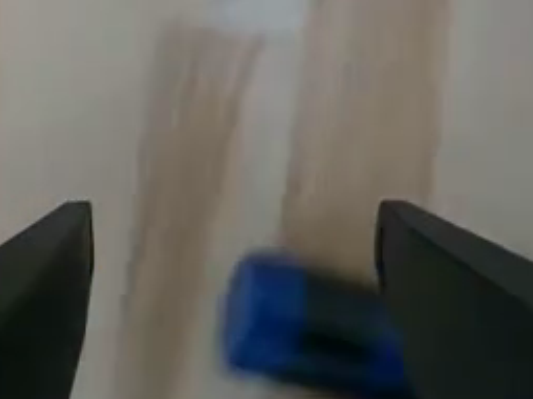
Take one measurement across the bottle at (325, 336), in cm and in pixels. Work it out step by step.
True size: about 2.8 cm
Edges: (313, 387), (341, 278)
Apparent size = sqrt((341 - 313)^2 + (387 - 278)^2) = 113 px
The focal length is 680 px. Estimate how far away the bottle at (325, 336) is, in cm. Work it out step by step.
Depth = focal length * true size / apparent size = 680 * 2.8 / 113 = 16.8 cm
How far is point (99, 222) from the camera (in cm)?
19.9
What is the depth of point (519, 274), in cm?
7.9
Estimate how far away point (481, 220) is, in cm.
20.2
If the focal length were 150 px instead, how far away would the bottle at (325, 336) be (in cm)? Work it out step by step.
Depth = focal length * true size / apparent size = 150 * 2.8 / 113 = 3.7 cm
